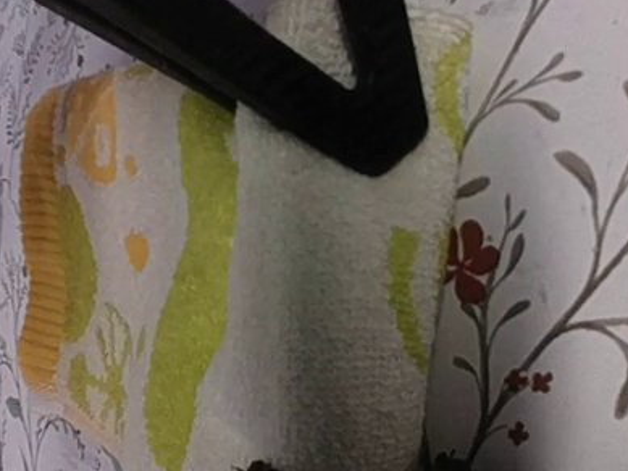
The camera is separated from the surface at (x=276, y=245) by 4 inches.
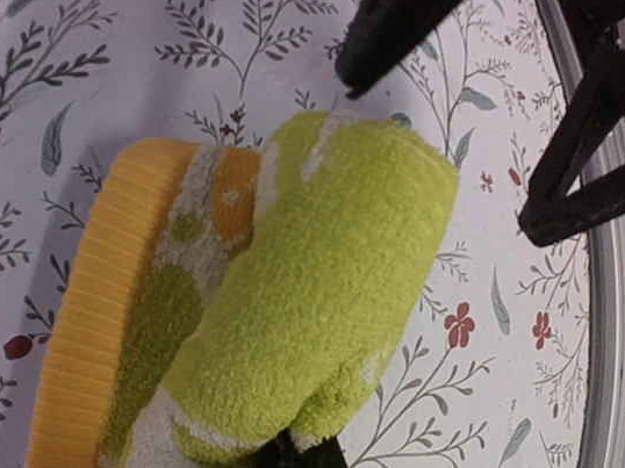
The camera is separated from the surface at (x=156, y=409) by 3 inches.
